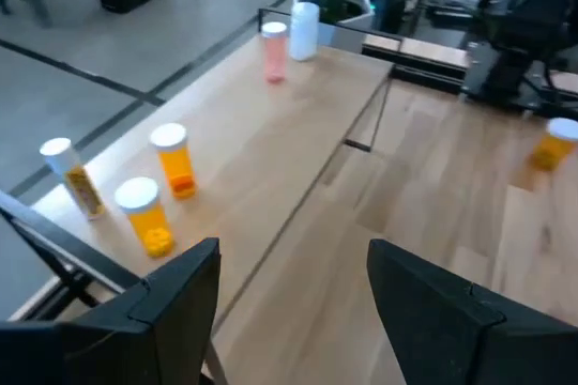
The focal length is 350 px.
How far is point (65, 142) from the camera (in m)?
0.237
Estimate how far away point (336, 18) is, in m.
0.580
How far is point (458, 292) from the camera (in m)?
0.071
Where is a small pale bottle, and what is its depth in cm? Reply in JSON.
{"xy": [273, 30], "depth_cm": 37.5}
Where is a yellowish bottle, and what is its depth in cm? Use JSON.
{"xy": [137, 194], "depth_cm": 22.0}
